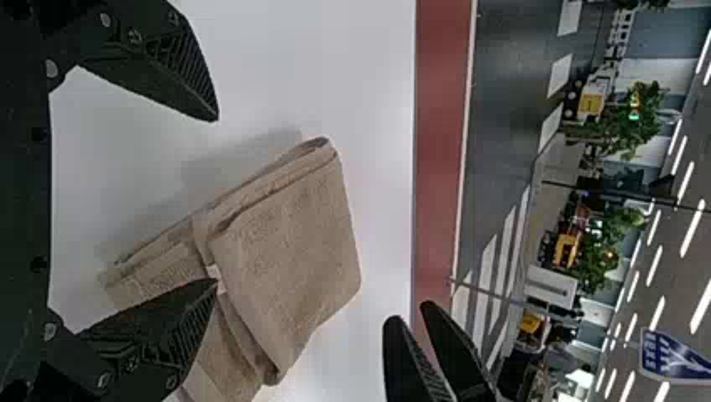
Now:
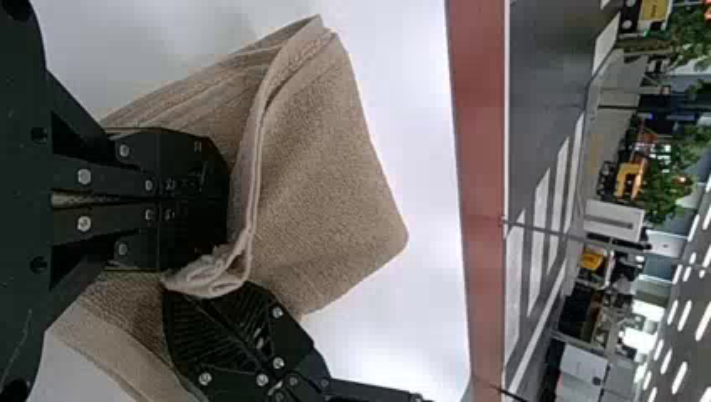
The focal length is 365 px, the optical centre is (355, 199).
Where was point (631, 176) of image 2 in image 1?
[568, 247]
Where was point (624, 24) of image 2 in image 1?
[566, 112]
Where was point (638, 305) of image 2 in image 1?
[570, 371]
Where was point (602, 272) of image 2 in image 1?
[539, 335]
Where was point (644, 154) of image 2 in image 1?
[580, 227]
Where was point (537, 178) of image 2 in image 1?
[485, 241]
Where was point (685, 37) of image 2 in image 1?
[613, 131]
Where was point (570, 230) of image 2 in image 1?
[512, 294]
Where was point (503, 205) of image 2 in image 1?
[453, 264]
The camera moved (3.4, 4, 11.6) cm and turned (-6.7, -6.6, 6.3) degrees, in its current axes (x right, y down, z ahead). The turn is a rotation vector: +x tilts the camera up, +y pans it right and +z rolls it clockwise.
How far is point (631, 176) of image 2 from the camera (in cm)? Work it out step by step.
Match in image 1: (568, 247)
Lens distortion: small
With the camera's turn undone = (568, 247) rotated by (6.7, 6.6, -6.3) degrees = (629, 178)
Parallax in x = 629 - 631 = -2 px, too small to triangulate
Depth by eye ~ 781.5 cm
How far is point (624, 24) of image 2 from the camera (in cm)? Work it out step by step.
Match in image 1: (566, 112)
Lens distortion: small
With the camera's turn undone = (566, 112) rotated by (6.7, 6.6, -6.3) degrees = (622, 28)
Parallax in y = 28 - 24 = 4 px, too small to triangulate
Depth by eye ~ 684.2 cm
